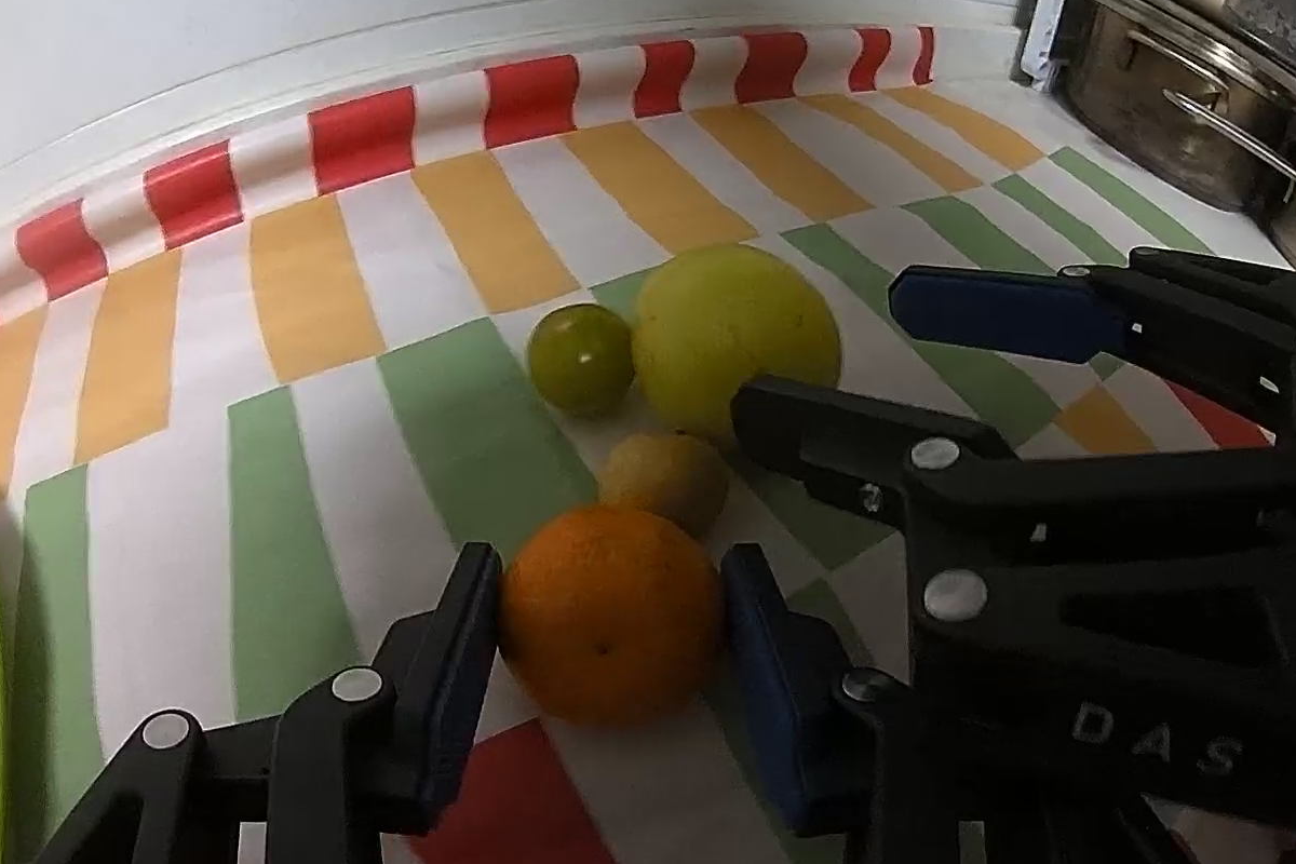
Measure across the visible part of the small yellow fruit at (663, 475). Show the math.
Physical size ≈ 2.7 cm
Endpoints: (609, 455), (725, 498)
Size in the image = √((725 − 609)² + (498 − 455)²) = 124 px
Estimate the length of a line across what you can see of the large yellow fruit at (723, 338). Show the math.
Physical size ≈ 4.5 cm
Endpoints: (641, 385), (813, 288)
Size in the image = √((813 − 641)² + (385 − 288)²) = 197 px
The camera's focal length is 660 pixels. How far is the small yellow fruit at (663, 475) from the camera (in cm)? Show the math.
Distance = focal length × physical size ÷ size in the image = 660 × 2.7 ÷ 124 = 14.4 cm
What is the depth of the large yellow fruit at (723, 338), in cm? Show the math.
Distance = focal length × physical size ÷ size in the image = 660 × 4.5 ÷ 197 = 15.1 cm
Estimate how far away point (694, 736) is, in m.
0.117
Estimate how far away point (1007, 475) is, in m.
0.073
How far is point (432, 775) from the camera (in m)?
0.066
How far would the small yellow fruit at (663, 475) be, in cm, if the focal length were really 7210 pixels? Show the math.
Distance = focal length × physical size ÷ size in the image = 7210 × 2.7 ÷ 124 = 157.0 cm
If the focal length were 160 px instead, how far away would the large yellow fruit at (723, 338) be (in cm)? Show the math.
Distance = focal length × physical size ÷ size in the image = 160 × 4.5 ÷ 197 = 3.7 cm
